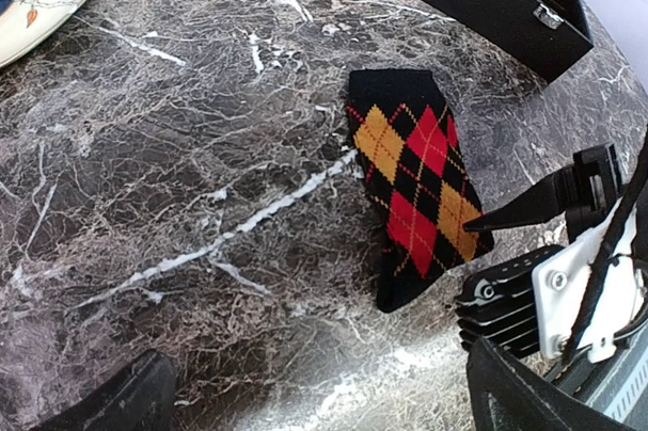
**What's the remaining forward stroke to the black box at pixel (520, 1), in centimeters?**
27.5 centimeters.

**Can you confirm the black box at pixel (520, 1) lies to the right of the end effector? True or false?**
True.

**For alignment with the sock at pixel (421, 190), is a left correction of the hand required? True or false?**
False.

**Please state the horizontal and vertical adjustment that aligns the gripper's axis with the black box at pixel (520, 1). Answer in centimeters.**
Right 19.9 centimeters / up 12.5 centimeters.

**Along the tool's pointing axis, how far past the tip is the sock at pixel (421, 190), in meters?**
0.153 meters.

